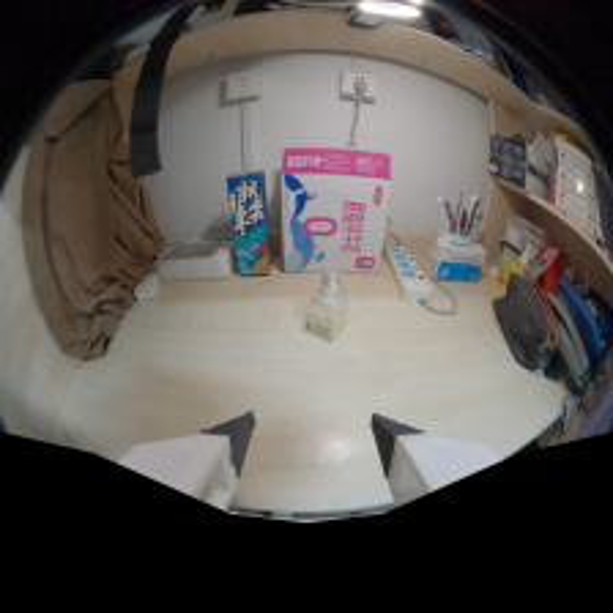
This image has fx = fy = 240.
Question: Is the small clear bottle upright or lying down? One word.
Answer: Upright

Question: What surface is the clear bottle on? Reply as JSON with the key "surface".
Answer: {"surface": "light wooden desk"}

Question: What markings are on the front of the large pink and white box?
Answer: It has pink lettering, a large pink 0 and a blue design on a white background.

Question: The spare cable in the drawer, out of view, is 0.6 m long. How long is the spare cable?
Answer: The spare cable is 0.6 m long.

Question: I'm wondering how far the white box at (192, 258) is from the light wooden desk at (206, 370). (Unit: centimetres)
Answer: ~30.0 centimetres.

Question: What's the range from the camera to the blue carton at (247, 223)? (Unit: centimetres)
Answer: ~46.2 centimetres.

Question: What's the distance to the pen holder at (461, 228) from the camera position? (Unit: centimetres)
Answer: ~50.2 centimetres.

